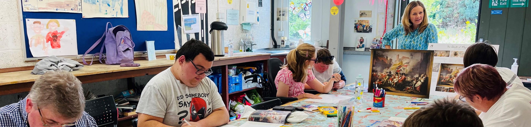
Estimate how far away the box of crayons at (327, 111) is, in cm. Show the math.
Edge pixels: (319, 111), (337, 111)
Actual span ≈ 11.8 cm
Span in the image = 337 - 319 = 18 px
Focal length ≈ 340 px
Distance from the camera = focal length × actual span / span in the image = 340 × 11.8 / 18 = 222.9 cm
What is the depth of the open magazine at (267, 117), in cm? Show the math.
Edge pixels: (250, 114), (287, 117)
Actual span ≈ 22.4 cm
Span in the image = √((287 - 250)² + (117 - 114)²) = 37 px
Distance from the camera = focal length × actual span / span in the image = 340 × 22.4 / 37 = 205.8 cm
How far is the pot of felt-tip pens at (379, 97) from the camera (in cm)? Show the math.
Edge pixels: (379, 88), (378, 107)
Actual span ≈ 13.5 cm
Span in the image = √((379 - 378)² + (107 - 88)²) = 19 px
Distance from the camera = focal length × actual span / span in the image = 340 × 13.5 / 19 = 241.6 cm
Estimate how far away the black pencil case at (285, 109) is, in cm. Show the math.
Edge pixels: (273, 107), (295, 109)
Actual span ≈ 14.8 cm
Span in the image = √((295 - 273)² + (109 - 107)²) = 22 px
Distance from the camera = focal length × actual span / span in the image = 340 × 14.8 / 22 = 228.7 cm
